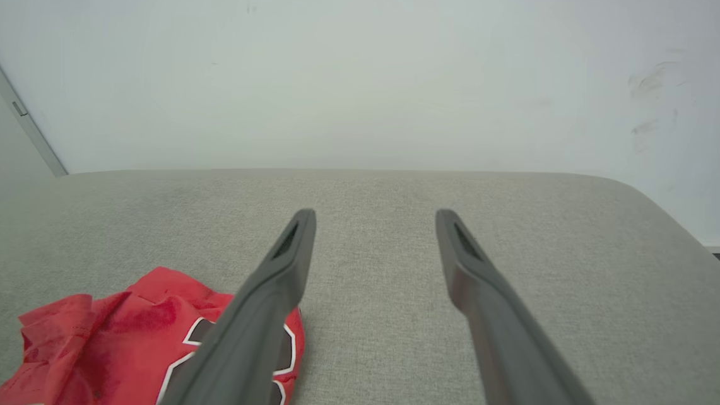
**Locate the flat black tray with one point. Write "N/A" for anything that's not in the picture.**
N/A

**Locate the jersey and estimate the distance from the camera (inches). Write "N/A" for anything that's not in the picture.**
column 115, row 336, 9.3 inches

